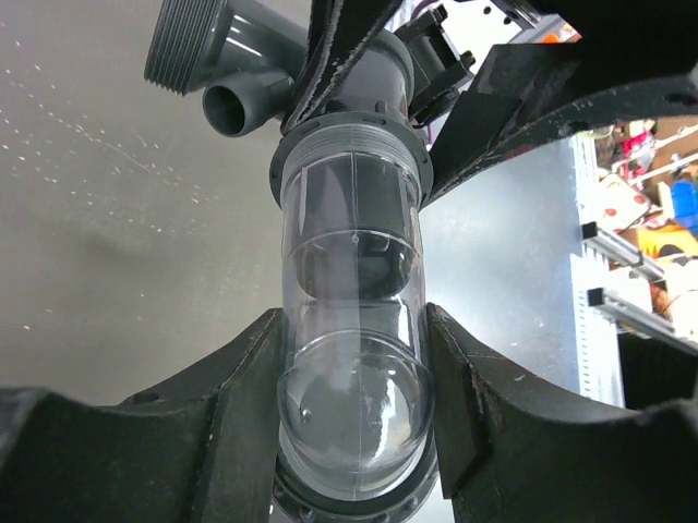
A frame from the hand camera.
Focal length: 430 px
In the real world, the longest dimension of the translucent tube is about 4.3 in.
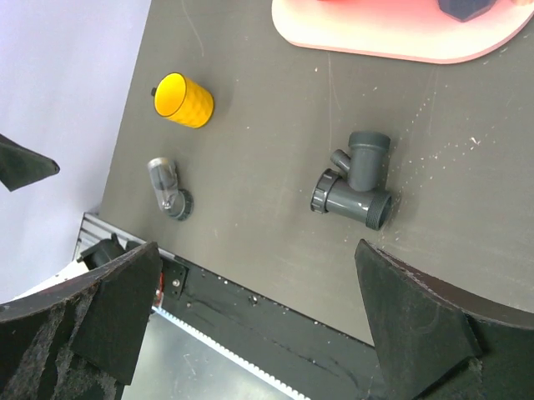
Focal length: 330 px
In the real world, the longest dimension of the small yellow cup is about 4.6 in.
